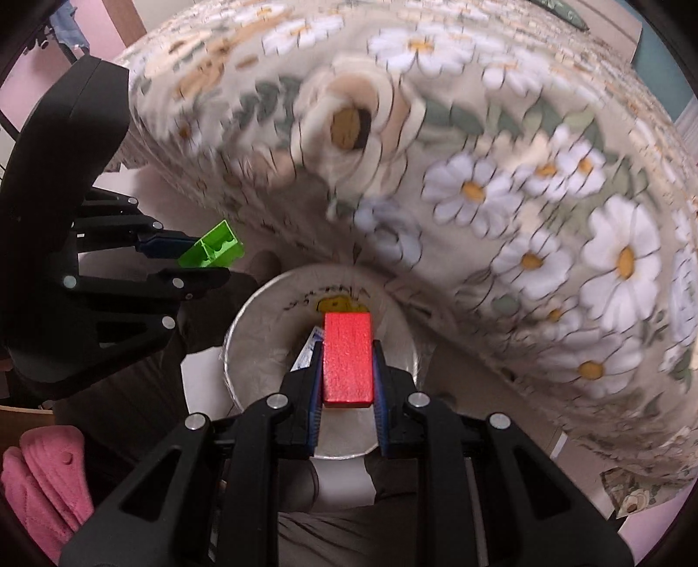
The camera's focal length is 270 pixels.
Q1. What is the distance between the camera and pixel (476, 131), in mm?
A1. About 108 mm.

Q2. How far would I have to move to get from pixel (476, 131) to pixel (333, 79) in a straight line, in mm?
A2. Best guess: 87 mm.

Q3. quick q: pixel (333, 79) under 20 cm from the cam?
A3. yes

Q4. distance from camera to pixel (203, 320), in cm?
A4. The depth is 34.4 cm.

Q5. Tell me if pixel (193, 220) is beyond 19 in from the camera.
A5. yes

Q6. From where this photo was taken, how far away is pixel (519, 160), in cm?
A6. The depth is 10.4 cm.

